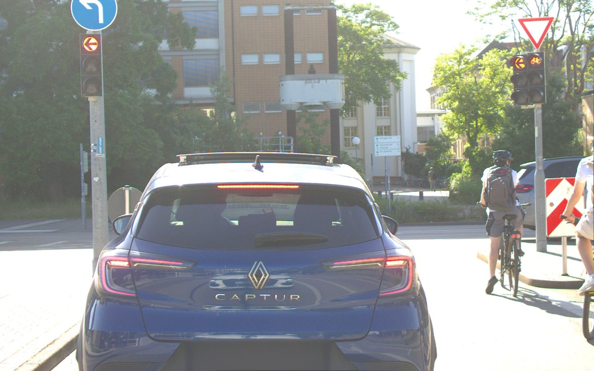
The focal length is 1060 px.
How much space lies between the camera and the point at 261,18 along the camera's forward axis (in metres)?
79.5

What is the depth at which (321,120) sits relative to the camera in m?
67.1

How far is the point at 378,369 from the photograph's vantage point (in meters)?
4.89

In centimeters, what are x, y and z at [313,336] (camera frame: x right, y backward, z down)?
(9, -487, 70)

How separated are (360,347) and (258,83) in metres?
75.1

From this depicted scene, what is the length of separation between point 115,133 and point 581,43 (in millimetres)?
29318

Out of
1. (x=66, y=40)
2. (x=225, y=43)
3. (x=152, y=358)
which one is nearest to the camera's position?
(x=152, y=358)

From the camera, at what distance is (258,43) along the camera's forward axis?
79.5 m

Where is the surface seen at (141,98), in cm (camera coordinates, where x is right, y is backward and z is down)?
(-773, -5349, -416)

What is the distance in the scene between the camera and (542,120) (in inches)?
1539

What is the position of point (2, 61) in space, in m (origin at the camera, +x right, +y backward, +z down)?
(-14.17, -51.41, -5.78)

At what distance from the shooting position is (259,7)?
262 feet

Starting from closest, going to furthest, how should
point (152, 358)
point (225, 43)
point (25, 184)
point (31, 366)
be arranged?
1. point (152, 358)
2. point (31, 366)
3. point (25, 184)
4. point (225, 43)

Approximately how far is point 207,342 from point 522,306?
25.1 ft

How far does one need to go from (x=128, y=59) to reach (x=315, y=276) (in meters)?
50.3

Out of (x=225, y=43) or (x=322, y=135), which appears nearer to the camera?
(x=322, y=135)

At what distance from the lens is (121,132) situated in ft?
183

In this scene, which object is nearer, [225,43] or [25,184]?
[25,184]

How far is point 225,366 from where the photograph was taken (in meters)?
4.83

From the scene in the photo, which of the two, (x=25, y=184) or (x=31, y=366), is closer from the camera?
(x=31, y=366)

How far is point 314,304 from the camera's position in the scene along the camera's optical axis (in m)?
4.88

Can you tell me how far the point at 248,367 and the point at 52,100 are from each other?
48.3 metres

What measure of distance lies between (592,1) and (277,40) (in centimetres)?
2402
